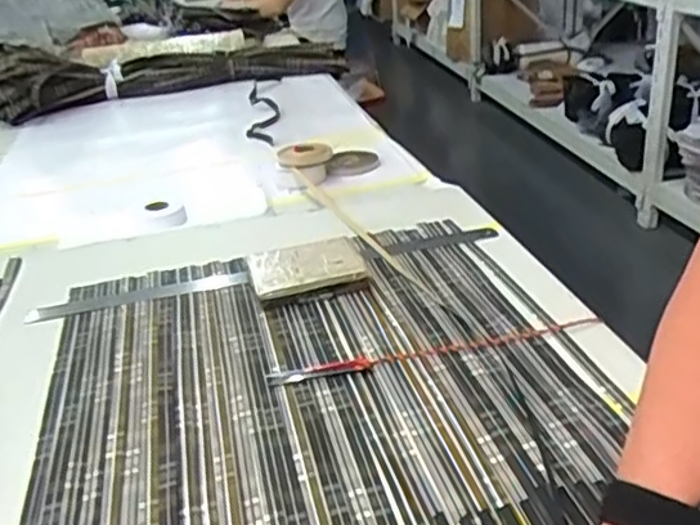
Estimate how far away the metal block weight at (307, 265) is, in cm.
95.0
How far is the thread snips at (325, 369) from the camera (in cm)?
78.0
